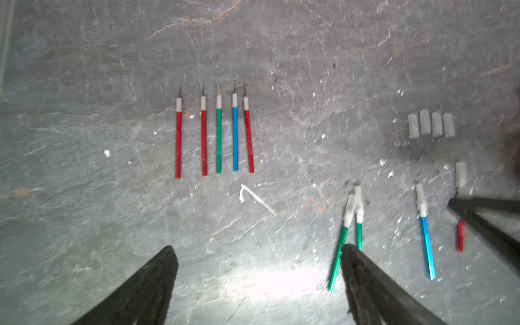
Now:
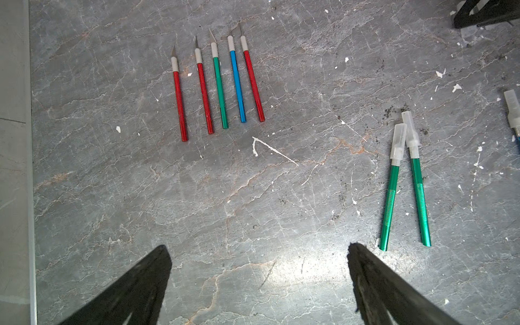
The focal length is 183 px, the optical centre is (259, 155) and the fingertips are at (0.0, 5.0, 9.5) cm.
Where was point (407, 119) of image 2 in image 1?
[358, 192]
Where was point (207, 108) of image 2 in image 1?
[204, 151]
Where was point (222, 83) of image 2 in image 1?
[222, 132]
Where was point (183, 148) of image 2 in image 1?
[174, 184]
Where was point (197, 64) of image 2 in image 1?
[201, 110]
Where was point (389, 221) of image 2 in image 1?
[336, 268]
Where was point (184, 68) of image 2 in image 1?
[188, 109]
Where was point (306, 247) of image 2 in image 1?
[273, 285]
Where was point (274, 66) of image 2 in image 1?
[267, 128]
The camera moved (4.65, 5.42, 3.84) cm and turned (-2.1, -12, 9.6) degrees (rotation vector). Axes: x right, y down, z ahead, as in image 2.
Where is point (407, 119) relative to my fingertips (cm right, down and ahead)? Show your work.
Match in image 1: (358, 192)
Lens distortion: small, but non-square pixels can throw off triangulation
Estimated depth ≈ 21.6 cm
Right of the camera ≈ 17.5 cm
Down from the camera ≈ -4.0 cm
Offset = (right, down, depth) − fingertips = (17.5, -4.0, 21.6) − (0.0, 5.0, 9.5) = (17.5, -9.0, 12.1) cm
Would closing now pinch that exact spot? no
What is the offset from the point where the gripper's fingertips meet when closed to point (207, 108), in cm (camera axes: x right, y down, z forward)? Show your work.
Match in image 1: (204, 151)
Lens distortion: small
With the camera's turn undone = (204, 151) rotated by (2.1, 12, -9.6) degrees = (243, 150)
Disparity in y = 150 − 108 = 42 px
Pixels from centre = 150 − 155 = -5 px
Depth = (focal length × move down − pixels from centre × move ahead) ÷ disparity = (183 × 5.42 − (-5) × 3.84) ÷ 42 = (991.86 − (-19.2)) ÷ 42 = 1011.06 ÷ 42 = 24.1 cm
Right of the camera ≈ -6.9 cm
Down from the camera ≈ -5.8 cm
Offset = (right, down, depth) − fingertips = (-6.9, -5.8, 24.1) − (0.0, 5.0, 9.5) = (-6.9, -10.8, 14.6) cm
Would closing now pinch that exact spot? no
